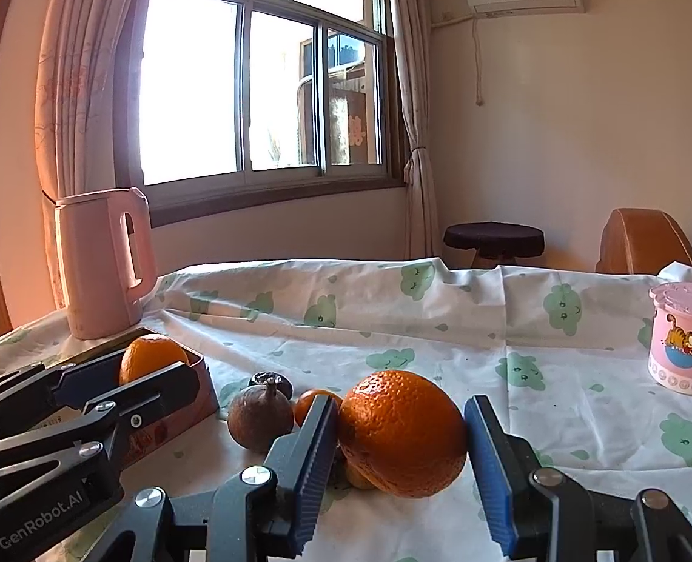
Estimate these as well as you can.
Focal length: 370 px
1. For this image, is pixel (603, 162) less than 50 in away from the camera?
No
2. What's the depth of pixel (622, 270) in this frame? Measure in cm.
~105 cm
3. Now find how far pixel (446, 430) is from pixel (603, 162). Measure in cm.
~242 cm
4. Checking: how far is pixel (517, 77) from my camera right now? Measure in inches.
~80 in
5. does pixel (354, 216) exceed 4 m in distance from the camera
No
